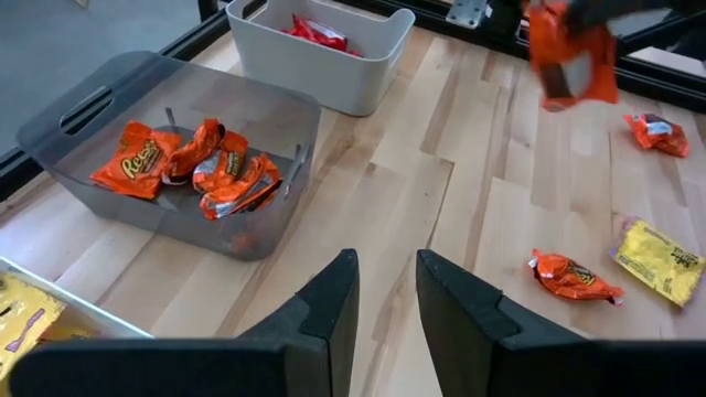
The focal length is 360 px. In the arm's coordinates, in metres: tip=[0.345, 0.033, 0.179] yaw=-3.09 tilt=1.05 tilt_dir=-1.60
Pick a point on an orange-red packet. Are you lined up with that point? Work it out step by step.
Orange-red packet: at (571, 61)
Where the gripper would land if lowered vertically: (336, 395)
Offset right in the image ≈ 0.112 m
Offset up in the image ≈ 0.133 m
Image right, in the arm's axes = (cos(yaw), sin(yaw)) = (cos(-3.09), sin(-3.09)) = (-0.999, -0.052)
Image up, in the arm's axes = (-sin(yaw), cos(yaw)) = (0.052, -0.999)
Move = offset right × image right + offset up × image up = 0.112 × (-0.999, -0.052) + 0.133 × (0.052, -0.999) = (-0.105, -0.139) m
Target = tip + move = (0.345, 0.033) + (-0.105, -0.139) = (0.240, -0.106) m
Length of the move = √((-0.105)² + (-0.139)²) = 0.174 m
Lined up (within 0.02 m)? 0.174 ≥ 0.02, so no
